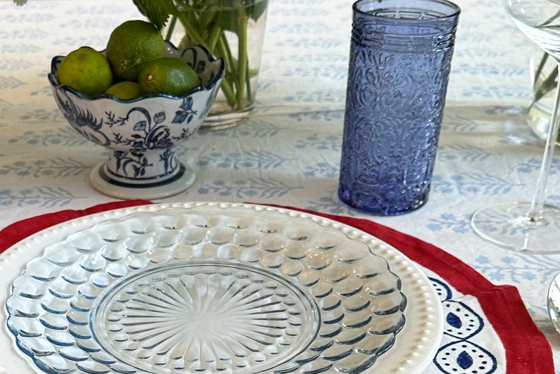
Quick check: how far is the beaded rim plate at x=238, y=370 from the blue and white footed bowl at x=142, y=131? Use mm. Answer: Around 263 mm, point to point.
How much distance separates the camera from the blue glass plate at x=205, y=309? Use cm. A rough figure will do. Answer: 78 cm, roughly.
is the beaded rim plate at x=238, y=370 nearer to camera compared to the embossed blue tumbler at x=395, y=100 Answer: Yep.
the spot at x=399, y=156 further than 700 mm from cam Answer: Yep.
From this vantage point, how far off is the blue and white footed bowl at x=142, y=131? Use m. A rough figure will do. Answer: That's 0.92 m.
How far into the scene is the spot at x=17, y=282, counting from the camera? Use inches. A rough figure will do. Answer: Roughly 31 in from the viewpoint.
